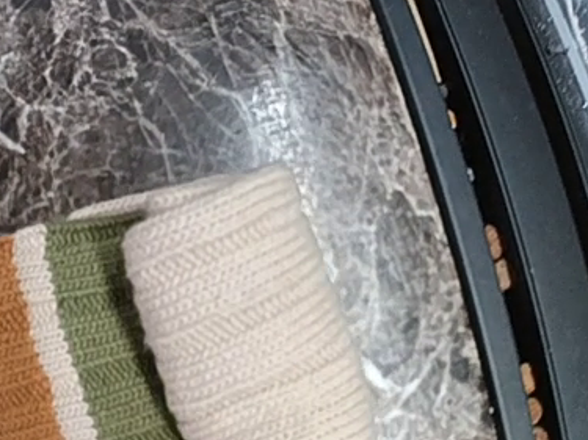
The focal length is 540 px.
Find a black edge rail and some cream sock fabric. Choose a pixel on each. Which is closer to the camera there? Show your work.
Black edge rail: pixel (444, 163), depth ≈ 12.4 cm
Cream sock fabric: pixel (256, 359), depth ≈ 7.7 cm
Depths: 7.7 < 12.4
Answer: cream sock fabric
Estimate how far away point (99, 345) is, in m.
0.083
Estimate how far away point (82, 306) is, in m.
0.083
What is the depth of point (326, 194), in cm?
11.5
